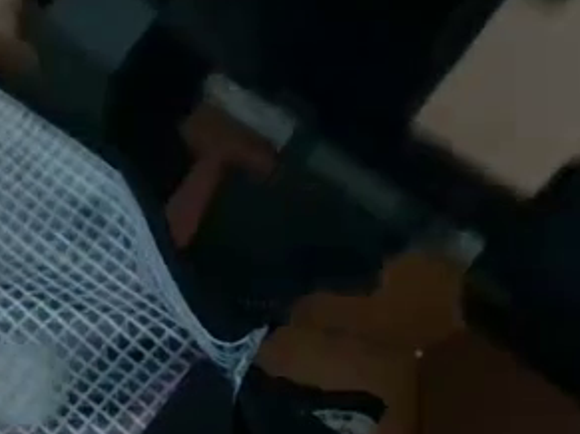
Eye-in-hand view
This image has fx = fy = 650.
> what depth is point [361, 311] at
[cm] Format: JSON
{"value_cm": 33.5}
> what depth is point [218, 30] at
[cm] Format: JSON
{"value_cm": 13.4}
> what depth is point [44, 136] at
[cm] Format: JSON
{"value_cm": 13.9}
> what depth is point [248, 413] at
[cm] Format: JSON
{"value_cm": 8.2}
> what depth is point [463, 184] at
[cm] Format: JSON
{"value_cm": 13.1}
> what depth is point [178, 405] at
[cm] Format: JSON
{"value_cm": 8.3}
